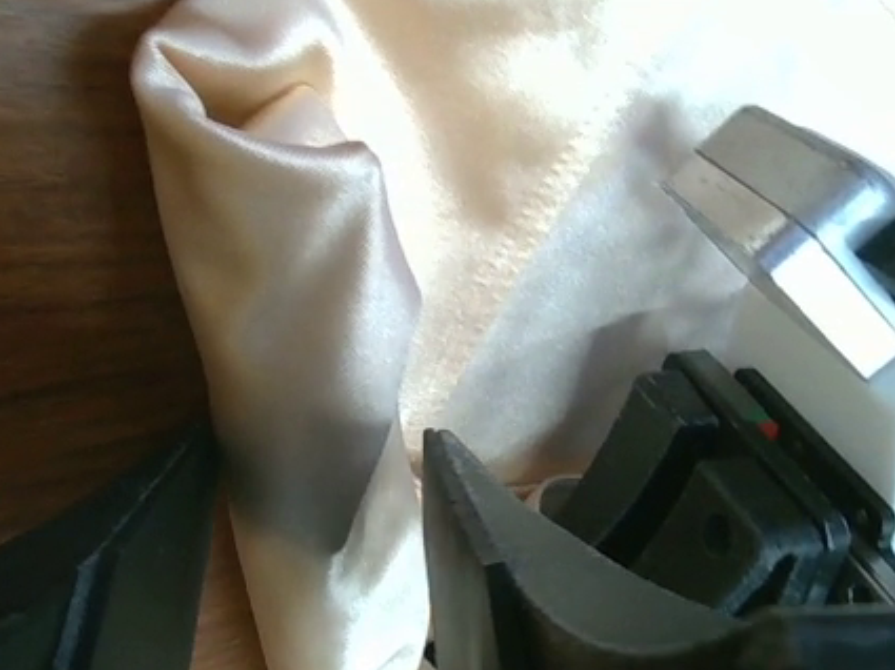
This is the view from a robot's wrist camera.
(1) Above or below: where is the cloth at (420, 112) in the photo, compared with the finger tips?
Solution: The cloth at (420, 112) appears above the finger tips in the photo.
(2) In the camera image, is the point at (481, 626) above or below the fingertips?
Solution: The point at (481, 626) appears below the fingertips in the camera image.
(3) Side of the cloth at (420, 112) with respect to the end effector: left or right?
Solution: It's right for the cloth.
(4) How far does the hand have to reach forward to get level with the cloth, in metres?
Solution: Looks like 0.043m.
